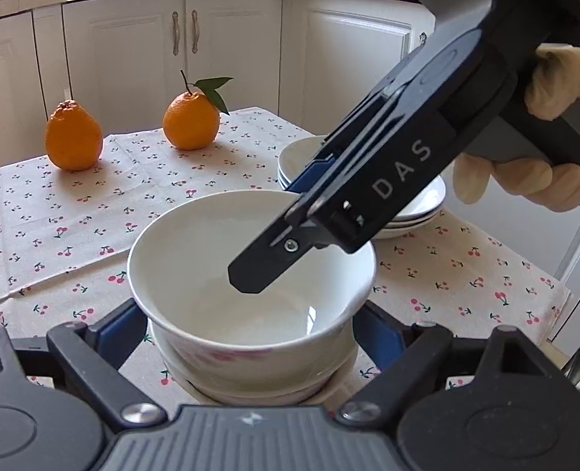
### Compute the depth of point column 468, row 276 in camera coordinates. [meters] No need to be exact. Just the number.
0.33

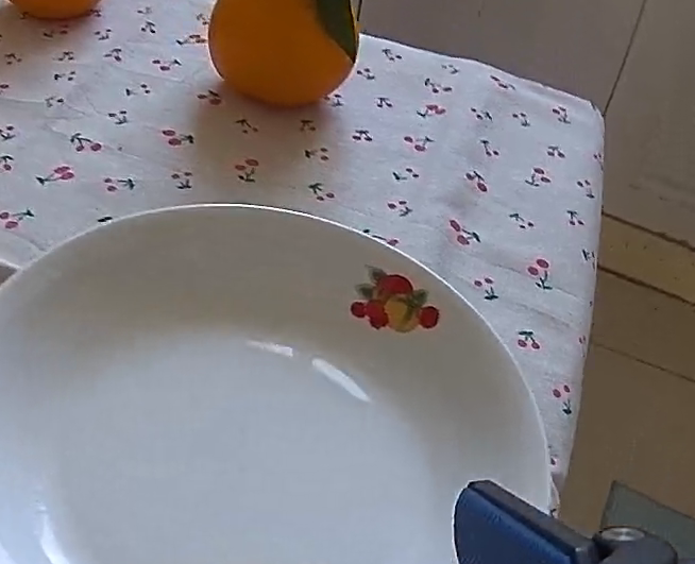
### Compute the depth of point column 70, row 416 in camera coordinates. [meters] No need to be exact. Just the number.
0.24

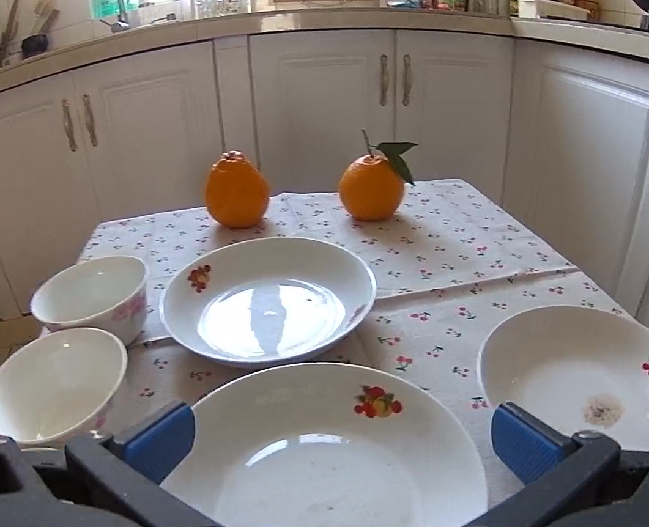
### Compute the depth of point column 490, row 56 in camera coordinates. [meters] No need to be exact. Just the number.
1.16

